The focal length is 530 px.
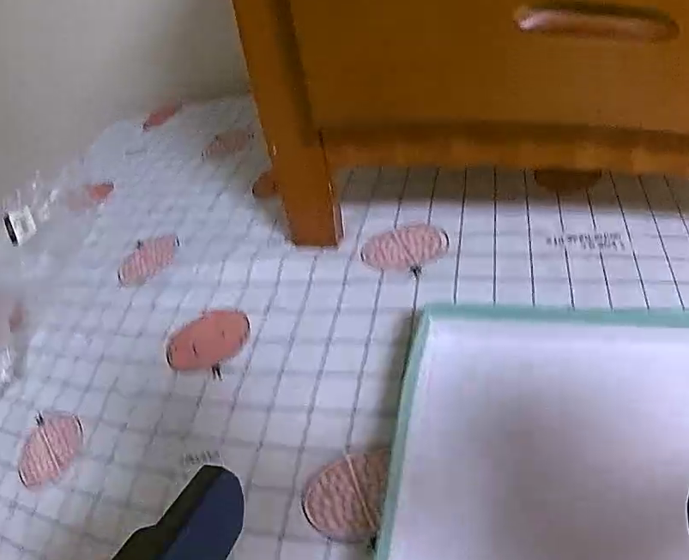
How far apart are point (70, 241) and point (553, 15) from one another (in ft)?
1.804

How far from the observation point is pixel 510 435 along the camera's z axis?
0.936 ft

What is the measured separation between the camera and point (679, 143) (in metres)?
0.289

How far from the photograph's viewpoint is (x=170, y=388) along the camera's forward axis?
14.50 inches

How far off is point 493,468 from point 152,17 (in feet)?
2.548

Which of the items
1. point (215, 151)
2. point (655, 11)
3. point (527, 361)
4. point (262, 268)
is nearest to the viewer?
point (655, 11)

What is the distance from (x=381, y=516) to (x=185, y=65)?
734 millimetres

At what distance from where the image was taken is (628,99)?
27.4 centimetres

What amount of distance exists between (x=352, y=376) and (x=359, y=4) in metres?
0.234

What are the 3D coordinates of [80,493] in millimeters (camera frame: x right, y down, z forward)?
(-201, 147, 329)

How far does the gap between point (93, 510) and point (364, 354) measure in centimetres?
22.6

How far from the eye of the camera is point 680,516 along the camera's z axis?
0.728 feet

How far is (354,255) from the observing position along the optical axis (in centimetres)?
42.9

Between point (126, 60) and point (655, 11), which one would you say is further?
point (126, 60)

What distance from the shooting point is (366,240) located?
441mm

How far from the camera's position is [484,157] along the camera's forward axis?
1.127 ft

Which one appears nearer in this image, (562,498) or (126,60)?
(562,498)

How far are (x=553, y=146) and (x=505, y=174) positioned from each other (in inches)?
6.10

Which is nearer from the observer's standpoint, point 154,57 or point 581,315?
point 581,315

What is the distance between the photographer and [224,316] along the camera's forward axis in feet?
1.338

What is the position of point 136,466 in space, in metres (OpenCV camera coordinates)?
(-0.149, 0.123, 0.330)

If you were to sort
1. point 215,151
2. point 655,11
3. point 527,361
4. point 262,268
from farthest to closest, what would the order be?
point 215,151 > point 262,268 > point 527,361 > point 655,11

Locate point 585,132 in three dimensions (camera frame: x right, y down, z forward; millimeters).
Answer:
(152, -99, 307)
